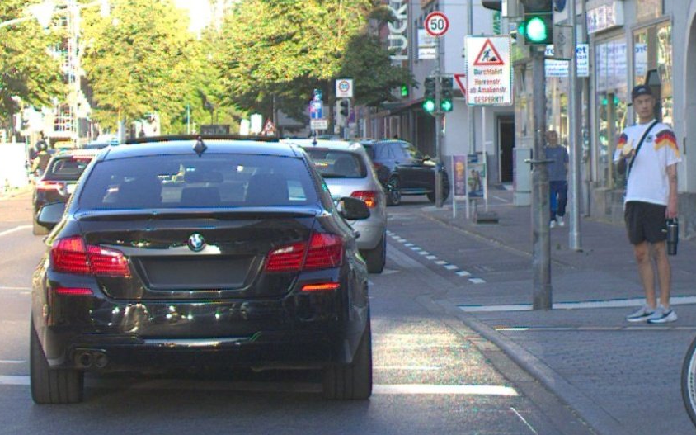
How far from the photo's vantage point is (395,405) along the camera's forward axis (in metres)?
15.5

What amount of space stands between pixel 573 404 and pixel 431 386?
48.5 inches

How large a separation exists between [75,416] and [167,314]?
1.10m

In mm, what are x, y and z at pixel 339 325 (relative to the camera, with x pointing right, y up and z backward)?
(-43, -550, -14523)

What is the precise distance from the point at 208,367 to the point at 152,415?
785mm

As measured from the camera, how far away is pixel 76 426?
14769mm

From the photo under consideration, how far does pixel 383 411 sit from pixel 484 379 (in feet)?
6.34

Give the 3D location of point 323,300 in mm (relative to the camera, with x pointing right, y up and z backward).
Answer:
(-125, -421, -14327)

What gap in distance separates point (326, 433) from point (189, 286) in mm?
1094

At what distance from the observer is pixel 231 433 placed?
1419cm

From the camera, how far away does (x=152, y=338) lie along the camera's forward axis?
1447cm

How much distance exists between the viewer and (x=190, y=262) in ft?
47.7

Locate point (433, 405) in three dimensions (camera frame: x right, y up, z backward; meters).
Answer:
(0.46, -1.01, -15.35)

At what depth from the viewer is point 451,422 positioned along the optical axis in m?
14.8

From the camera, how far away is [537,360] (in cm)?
1865

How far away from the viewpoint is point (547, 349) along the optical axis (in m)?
19.4

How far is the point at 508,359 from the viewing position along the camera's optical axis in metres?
18.8

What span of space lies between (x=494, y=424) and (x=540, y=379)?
9.16 feet
